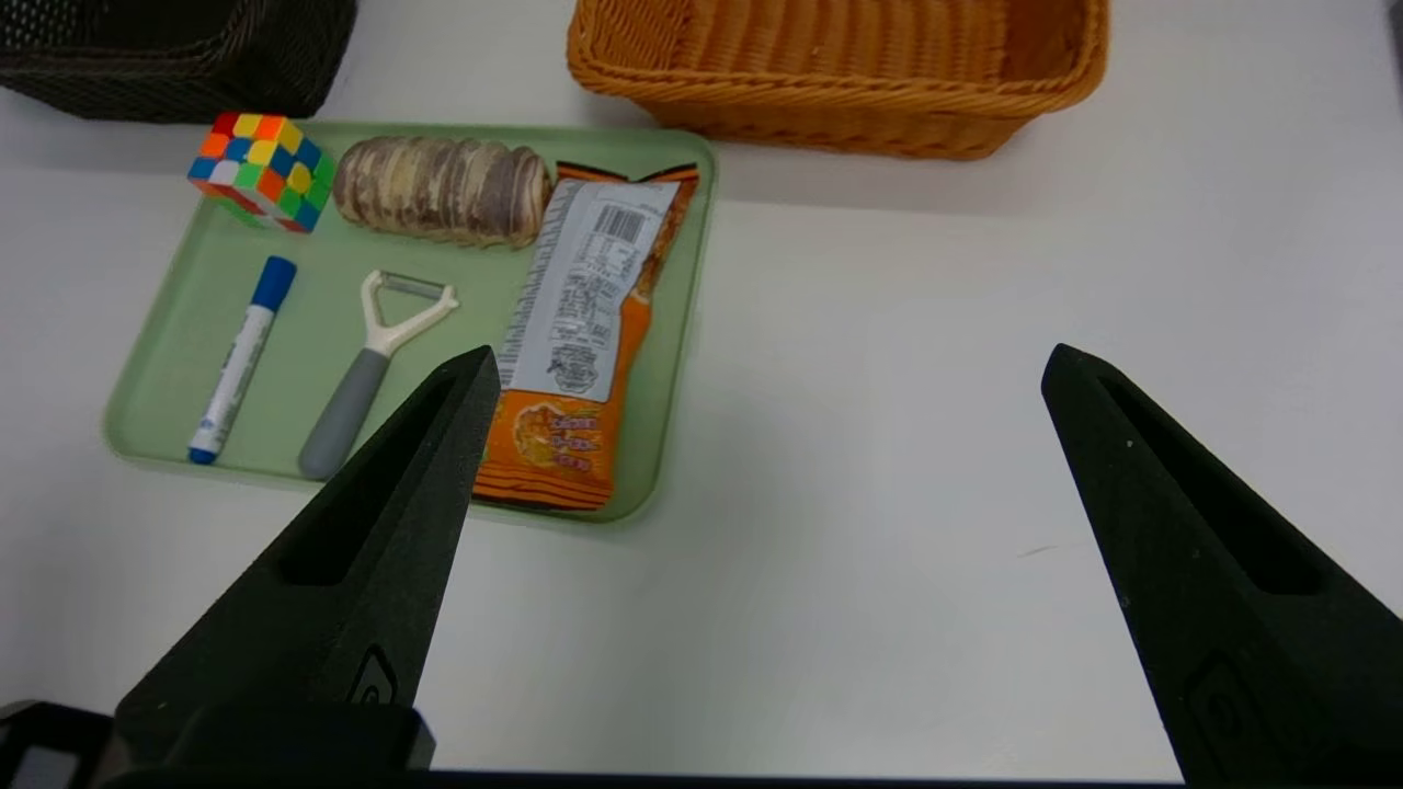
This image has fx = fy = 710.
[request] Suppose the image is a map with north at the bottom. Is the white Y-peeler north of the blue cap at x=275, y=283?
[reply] yes
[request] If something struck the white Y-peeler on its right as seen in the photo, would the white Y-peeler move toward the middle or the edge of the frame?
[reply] the edge
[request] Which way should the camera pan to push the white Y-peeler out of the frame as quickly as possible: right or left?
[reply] right
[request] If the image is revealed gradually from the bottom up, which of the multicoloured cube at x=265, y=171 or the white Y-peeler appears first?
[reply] the white Y-peeler
